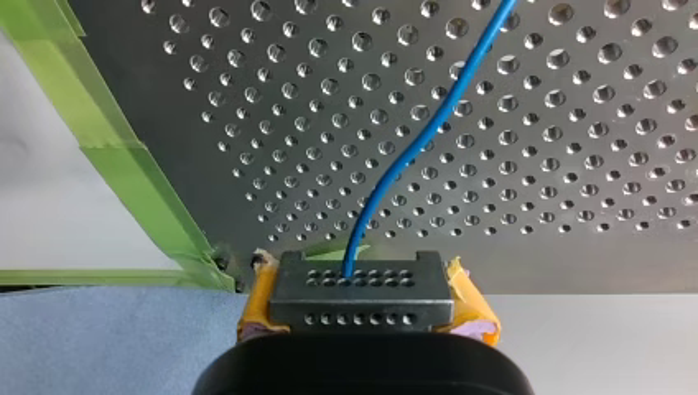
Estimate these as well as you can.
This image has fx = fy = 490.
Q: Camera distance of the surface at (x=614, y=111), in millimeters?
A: 224 mm.
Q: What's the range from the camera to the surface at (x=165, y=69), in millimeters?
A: 243 mm.
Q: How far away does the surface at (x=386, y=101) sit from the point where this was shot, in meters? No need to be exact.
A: 0.24 m.
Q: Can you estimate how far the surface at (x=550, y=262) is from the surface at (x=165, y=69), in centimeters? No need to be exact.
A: 25 cm.
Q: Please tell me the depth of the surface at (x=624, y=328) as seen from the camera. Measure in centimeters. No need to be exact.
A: 38 cm.
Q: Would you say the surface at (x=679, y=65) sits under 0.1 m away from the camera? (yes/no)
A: No.
